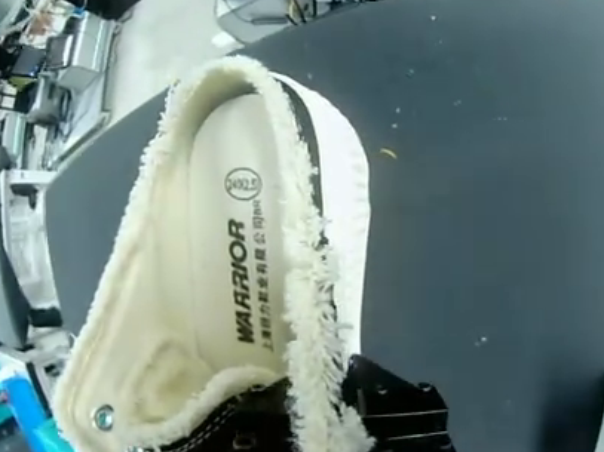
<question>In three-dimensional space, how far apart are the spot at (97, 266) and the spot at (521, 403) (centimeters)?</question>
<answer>53.8 cm.</answer>
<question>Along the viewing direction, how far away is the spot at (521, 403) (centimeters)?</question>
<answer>19.6 cm.</answer>
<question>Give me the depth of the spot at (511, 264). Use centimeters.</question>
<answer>20.3 cm.</answer>
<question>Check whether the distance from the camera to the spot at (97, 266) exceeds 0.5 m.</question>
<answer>No.</answer>
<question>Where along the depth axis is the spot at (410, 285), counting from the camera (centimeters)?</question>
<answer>23.3 cm.</answer>
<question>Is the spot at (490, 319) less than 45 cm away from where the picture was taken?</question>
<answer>Yes.</answer>
